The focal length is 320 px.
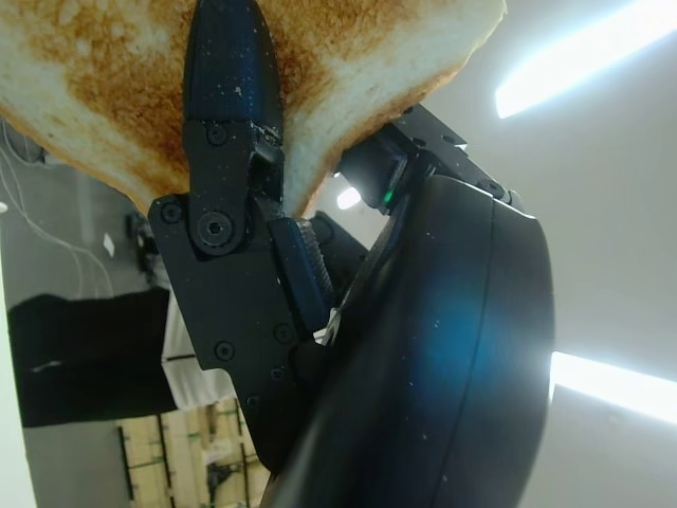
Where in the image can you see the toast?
(95, 73)

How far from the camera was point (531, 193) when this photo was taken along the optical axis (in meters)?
2.550

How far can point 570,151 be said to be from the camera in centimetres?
221.7

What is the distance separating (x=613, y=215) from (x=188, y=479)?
440.0 centimetres

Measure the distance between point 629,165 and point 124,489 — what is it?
465.6 cm

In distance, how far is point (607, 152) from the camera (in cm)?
198.0

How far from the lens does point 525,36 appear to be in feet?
8.072

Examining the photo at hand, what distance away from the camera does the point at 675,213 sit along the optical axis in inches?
65.82

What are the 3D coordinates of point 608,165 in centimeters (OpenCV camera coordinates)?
(178.3, -52.4, 198.0)

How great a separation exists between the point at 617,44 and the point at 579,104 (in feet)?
1.368

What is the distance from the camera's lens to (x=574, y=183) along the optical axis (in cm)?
220.4

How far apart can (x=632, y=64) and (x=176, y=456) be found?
490.1cm

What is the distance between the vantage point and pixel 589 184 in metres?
2.108

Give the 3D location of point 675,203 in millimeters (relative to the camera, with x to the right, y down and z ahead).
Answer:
(1900, -244, 1670)

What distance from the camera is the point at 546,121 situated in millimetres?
2368
